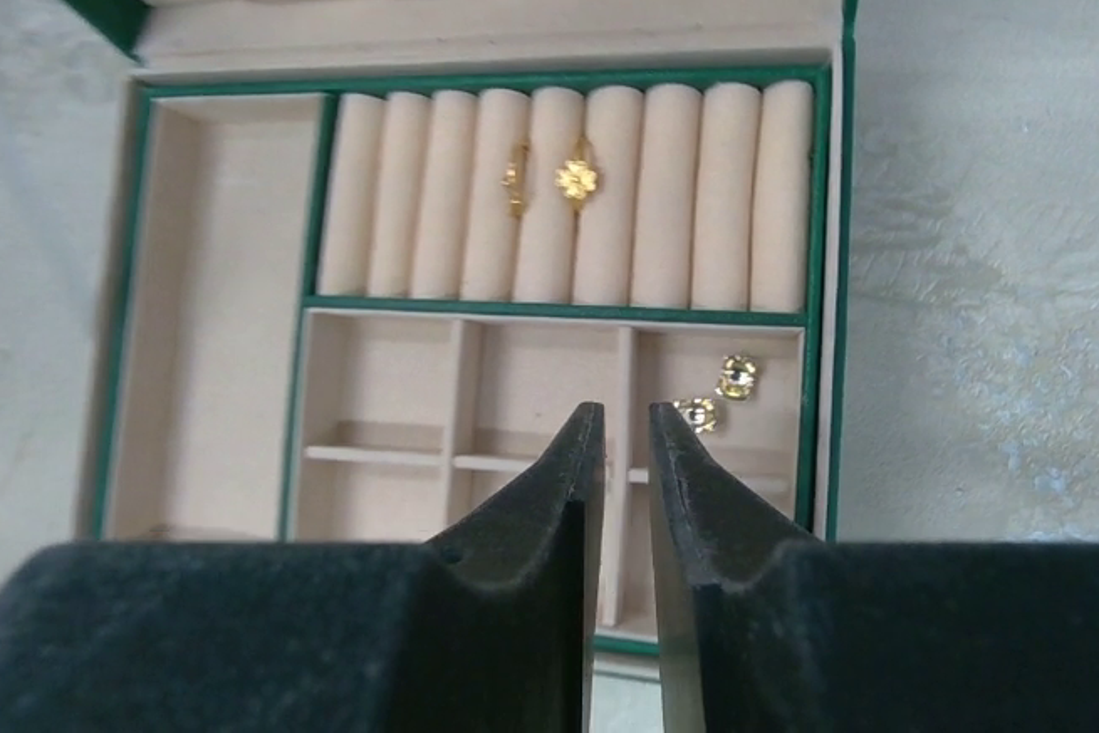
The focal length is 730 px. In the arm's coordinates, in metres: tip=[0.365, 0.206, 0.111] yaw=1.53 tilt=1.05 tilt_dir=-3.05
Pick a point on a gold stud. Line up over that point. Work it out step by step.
Gold stud: pixel (740, 368)
Spot straight below the gripper: (693, 427)
Gap right in the picture ~ 0.019 m
Gap up in the picture ~ 0.015 m
Picture right, in the arm's axes = (cos(yaw), sin(yaw)) = (cos(1.53), sin(1.53)) = (0.041, 0.999)
Picture up, in the arm's axes = (-sin(yaw), cos(yaw)) = (-0.999, 0.041)
Move = gap right * picture right + gap up * picture up = 0.019 * (0.041, 0.999) + 0.015 * (-0.999, 0.041) = (-0.014, 0.020) m
New position = tip + move = (0.365, 0.206) + (-0.014, 0.020) = (0.351, 0.226) m
Distance to move = sqrt((-0.014)**2 + 0.020**2) = 0.024 m
Lined up already (within 0.02 m)? 0.024 >= 0.02, so no
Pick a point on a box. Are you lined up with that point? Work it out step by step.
Box: pixel (324, 406)
Spot straight below the gripper: (693, 427)
Gap right in the picture ~ -0.104 m
Gap up in the picture ~ 0.006 m
Picture right, in the arm's axes = (cos(yaw), sin(yaw)) = (cos(1.53), sin(1.53)) = (0.041, 0.999)
Picture up, in the arm's axes = (-sin(yaw), cos(yaw)) = (-0.999, 0.041)
Move = gap right * picture right + gap up * picture up = -0.104 * (0.041, 0.999) + 0.006 * (-0.999, 0.041) = (-0.010, -0.104) m
New position = tip + move = (0.365, 0.206) + (-0.010, -0.104) = (0.355, 0.102) m
Distance to move = sqrt((-0.010)**2 + (-0.104)**2) = 0.104 m
Lined up (within 0.02 m)? 0.104 >= 0.02, so no
